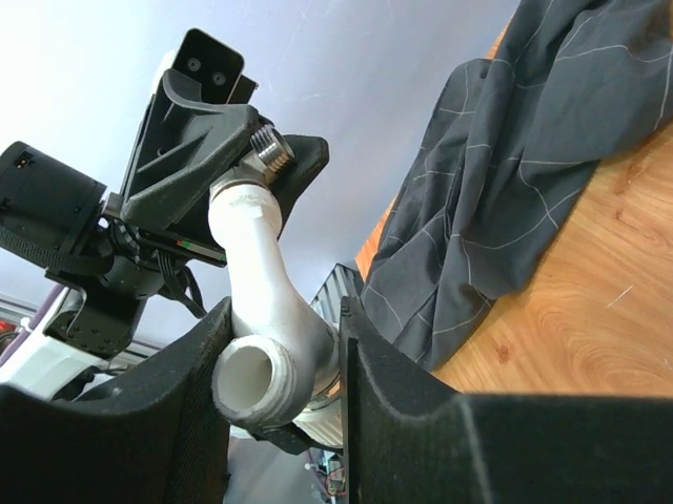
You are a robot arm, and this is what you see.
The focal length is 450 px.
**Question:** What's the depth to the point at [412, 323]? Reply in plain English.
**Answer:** 454 mm or so.

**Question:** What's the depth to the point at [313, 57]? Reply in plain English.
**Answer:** 598 mm or so.

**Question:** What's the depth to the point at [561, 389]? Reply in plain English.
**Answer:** 336 mm or so.

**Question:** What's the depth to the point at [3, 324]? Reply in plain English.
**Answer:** 688 mm or so.

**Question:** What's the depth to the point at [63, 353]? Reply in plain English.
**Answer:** 351 mm or so.

